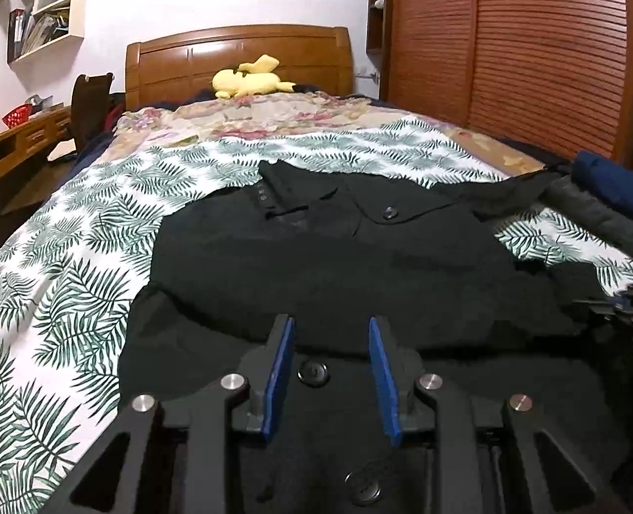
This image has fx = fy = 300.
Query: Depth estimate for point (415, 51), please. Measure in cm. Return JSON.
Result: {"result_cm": 124.3}
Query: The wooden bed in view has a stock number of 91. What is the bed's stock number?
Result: 91
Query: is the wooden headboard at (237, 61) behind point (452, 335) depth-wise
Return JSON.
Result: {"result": true}
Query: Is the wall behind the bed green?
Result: No, it's white
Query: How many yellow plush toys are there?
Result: One
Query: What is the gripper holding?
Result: Nothing, its jaws are open
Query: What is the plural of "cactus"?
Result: Cacti or cactuses
